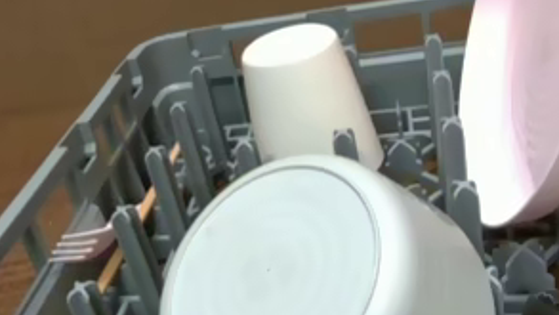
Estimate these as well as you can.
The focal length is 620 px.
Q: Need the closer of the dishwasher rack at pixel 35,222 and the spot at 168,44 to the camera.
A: The dishwasher rack at pixel 35,222.
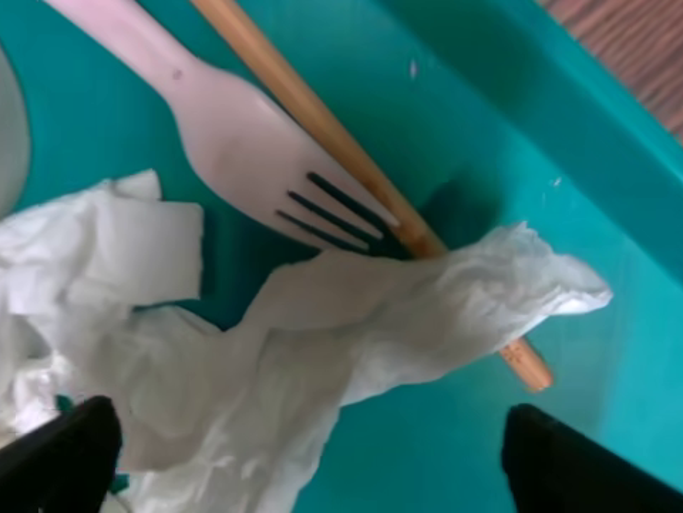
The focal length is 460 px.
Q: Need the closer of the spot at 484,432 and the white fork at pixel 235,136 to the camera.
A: The white fork at pixel 235,136.
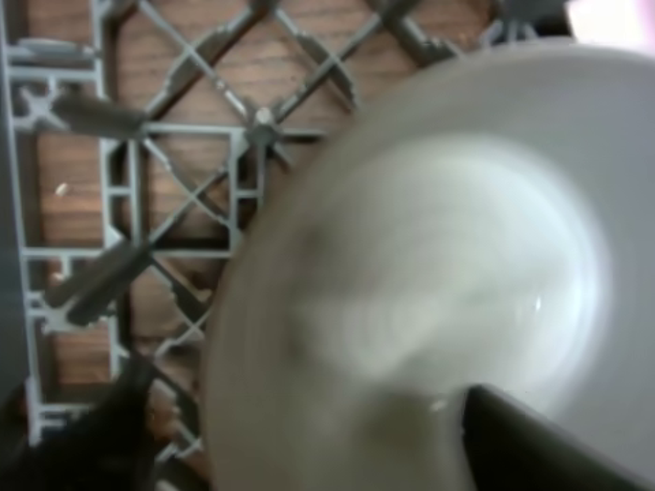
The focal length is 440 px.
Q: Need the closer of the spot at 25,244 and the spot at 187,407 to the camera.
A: The spot at 25,244.
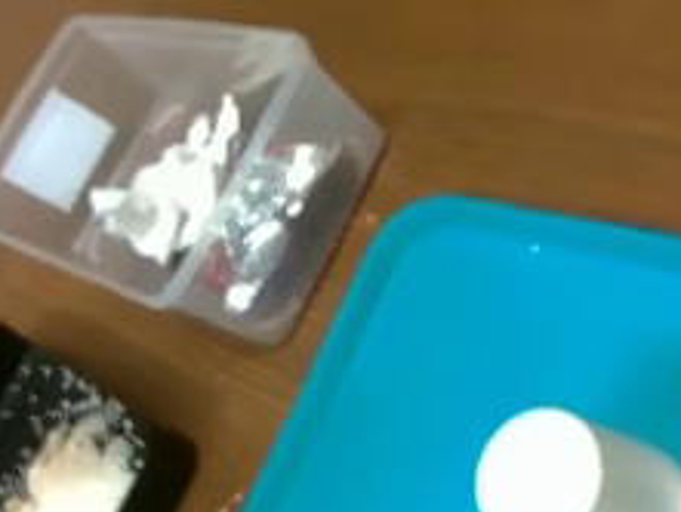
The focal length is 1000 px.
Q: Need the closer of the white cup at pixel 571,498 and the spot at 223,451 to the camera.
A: The white cup at pixel 571,498.
